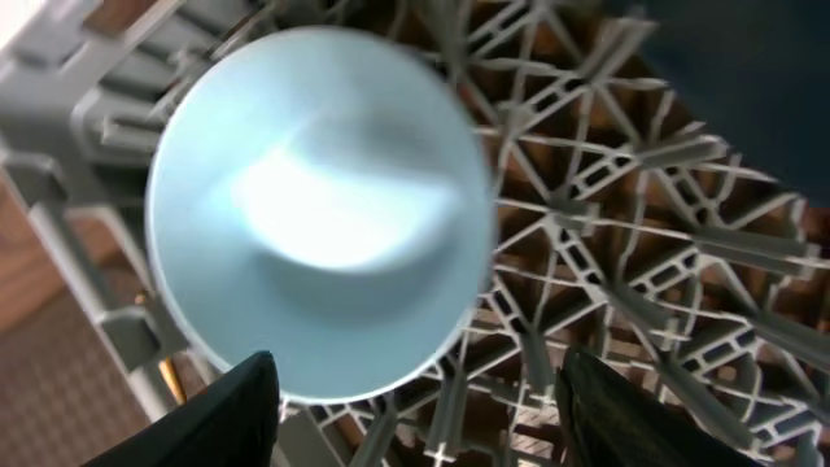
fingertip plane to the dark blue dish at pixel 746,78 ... 7.2 cm
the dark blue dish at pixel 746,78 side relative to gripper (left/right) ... Right
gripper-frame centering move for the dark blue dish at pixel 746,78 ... Right 10.8 cm / up 6.0 cm
